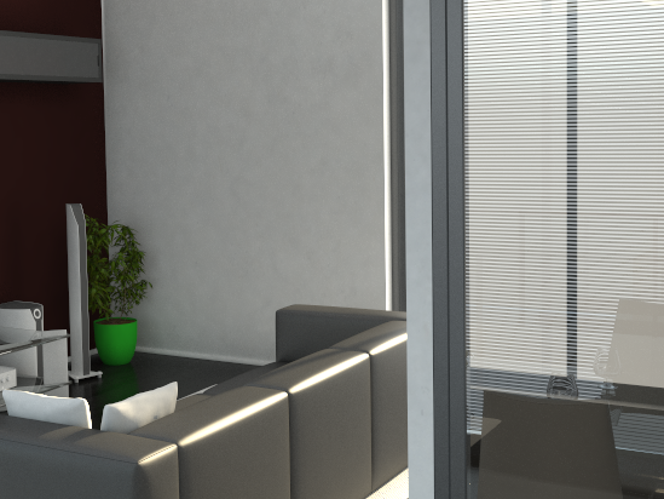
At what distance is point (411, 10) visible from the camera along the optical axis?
192cm

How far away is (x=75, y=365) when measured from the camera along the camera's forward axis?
7.06m

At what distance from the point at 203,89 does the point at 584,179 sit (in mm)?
5859

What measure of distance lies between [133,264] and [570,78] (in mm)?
5973

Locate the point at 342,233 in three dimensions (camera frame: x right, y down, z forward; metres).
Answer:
(0.07, -0.11, 7.10)

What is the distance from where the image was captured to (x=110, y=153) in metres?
7.88

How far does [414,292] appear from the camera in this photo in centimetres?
198

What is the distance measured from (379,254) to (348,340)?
206 cm

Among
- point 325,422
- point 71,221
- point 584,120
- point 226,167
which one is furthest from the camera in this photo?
point 226,167

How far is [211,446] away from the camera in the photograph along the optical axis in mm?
3617

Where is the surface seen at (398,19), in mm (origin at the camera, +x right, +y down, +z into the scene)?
(424, -1468, 6871)

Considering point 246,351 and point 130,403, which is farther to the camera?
point 246,351

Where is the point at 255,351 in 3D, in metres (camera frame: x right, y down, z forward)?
(-0.53, 0.71, 7.51)

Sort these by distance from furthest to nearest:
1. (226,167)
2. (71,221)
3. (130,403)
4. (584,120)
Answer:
(226,167) → (71,221) → (130,403) → (584,120)

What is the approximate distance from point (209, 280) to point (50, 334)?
1544mm

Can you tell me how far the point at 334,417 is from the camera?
446 centimetres

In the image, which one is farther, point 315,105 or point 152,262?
point 152,262

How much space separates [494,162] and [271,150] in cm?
544

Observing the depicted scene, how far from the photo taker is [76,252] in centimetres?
695

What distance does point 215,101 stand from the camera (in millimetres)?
7419

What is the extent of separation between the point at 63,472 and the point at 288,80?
425cm

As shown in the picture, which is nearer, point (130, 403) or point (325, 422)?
point (130, 403)

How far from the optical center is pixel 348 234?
7084 millimetres
